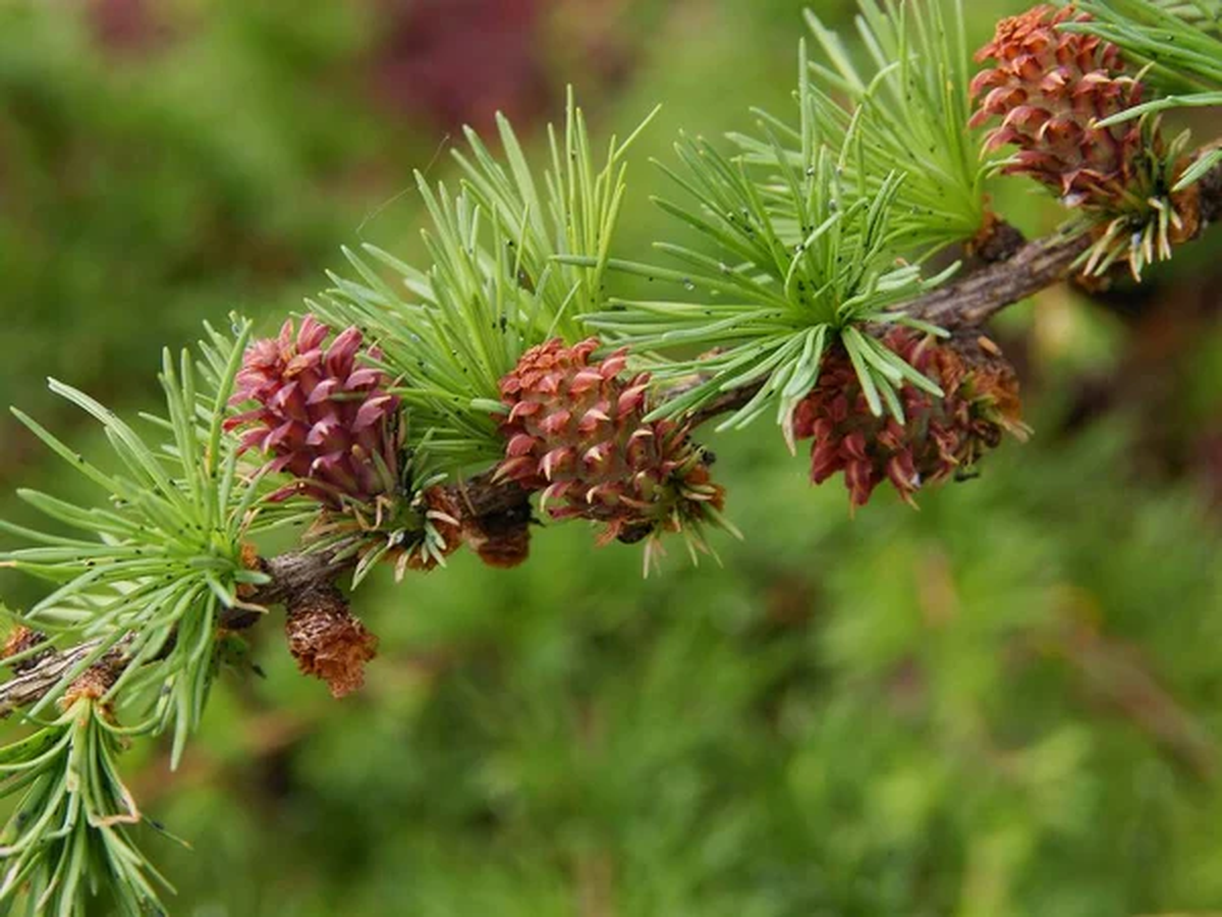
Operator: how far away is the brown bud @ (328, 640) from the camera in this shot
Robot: approximately 158 mm
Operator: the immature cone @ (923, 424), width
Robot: approximately 13 mm
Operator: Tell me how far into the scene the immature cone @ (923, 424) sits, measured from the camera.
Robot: approximately 166 mm
